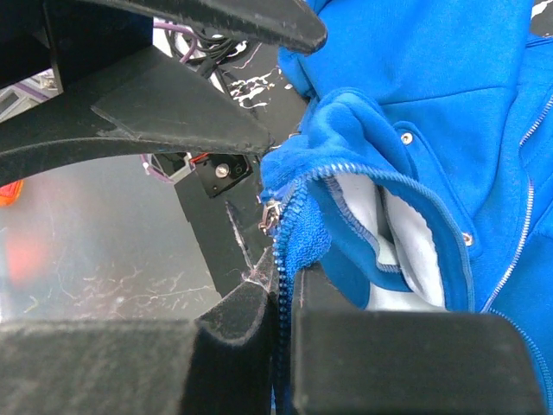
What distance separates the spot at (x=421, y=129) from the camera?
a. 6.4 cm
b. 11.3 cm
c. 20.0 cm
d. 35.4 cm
d

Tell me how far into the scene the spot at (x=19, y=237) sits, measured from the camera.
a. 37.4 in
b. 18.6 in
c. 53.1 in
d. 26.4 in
d

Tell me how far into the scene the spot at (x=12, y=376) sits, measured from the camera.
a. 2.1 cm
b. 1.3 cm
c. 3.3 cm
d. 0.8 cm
c

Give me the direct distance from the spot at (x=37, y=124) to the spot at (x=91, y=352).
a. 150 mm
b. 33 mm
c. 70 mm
a

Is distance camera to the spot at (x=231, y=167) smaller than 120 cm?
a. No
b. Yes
b

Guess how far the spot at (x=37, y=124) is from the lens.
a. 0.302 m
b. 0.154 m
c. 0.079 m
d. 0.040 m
b

